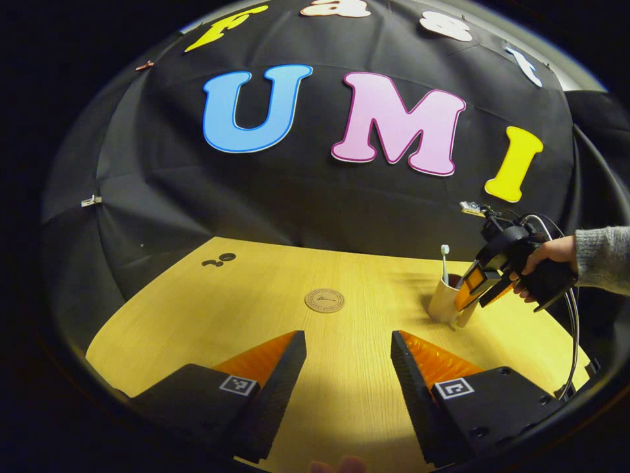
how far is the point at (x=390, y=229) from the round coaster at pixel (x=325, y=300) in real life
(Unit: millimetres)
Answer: 336mm
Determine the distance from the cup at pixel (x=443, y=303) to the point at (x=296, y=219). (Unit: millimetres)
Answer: 499mm
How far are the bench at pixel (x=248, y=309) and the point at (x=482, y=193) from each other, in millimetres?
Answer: 761mm
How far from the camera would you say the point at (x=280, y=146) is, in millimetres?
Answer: 514mm
